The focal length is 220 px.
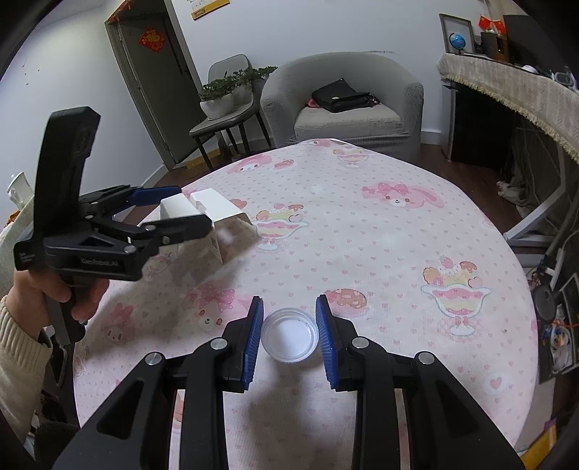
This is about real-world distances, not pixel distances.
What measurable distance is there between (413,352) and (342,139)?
3.062 ft

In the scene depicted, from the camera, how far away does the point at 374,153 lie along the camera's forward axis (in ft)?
0.866

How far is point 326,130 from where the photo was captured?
2.803 feet

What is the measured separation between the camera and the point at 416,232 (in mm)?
163

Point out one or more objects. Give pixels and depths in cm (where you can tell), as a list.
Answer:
- small clear plastic lid (290, 338)
- box (221, 210): 18.4 cm

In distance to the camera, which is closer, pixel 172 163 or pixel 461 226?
pixel 461 226

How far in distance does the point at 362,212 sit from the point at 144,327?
22.9 cm

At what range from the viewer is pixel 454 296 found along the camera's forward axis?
11.9 cm

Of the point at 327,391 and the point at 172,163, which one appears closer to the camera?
the point at 327,391

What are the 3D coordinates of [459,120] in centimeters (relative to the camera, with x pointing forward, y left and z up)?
(83.7, -97.5, 71.0)

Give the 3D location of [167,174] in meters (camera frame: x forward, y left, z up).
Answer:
(2.075, 1.325, 0.763)

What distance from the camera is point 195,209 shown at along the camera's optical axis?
0.186 meters

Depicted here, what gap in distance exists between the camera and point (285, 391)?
0.362ft

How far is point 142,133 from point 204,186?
222.4cm

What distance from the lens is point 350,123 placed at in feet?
2.680

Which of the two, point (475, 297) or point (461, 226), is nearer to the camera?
point (475, 297)

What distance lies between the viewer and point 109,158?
1415mm

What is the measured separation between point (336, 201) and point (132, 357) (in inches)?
9.66
